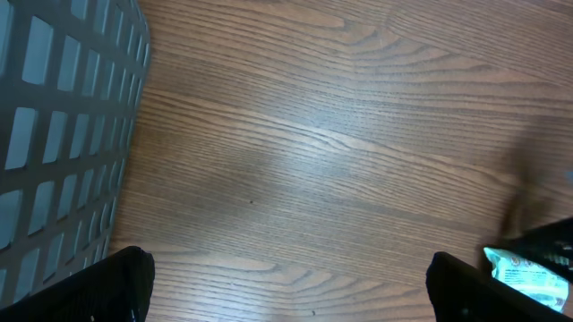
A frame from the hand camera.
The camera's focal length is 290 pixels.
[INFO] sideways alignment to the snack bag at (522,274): right by 27.6 cm
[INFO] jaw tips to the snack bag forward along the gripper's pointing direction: 17.6 cm
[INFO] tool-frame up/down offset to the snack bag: down by 19.5 cm
